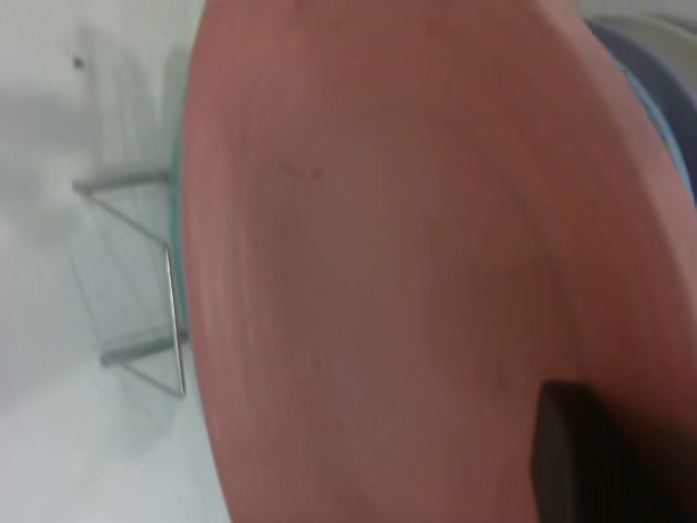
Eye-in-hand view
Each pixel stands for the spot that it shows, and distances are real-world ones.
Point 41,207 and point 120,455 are 13.4 cm apart.
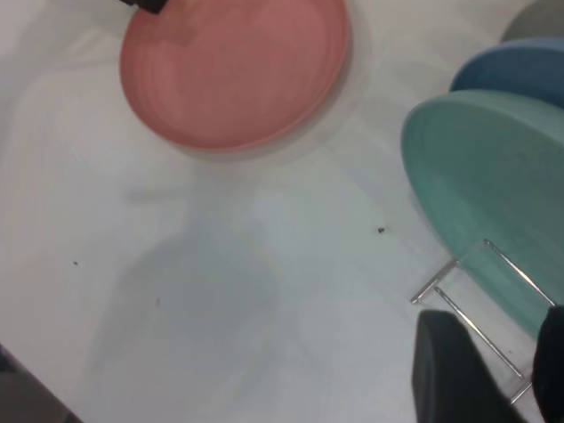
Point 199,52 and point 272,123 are 10.7 cm apart.
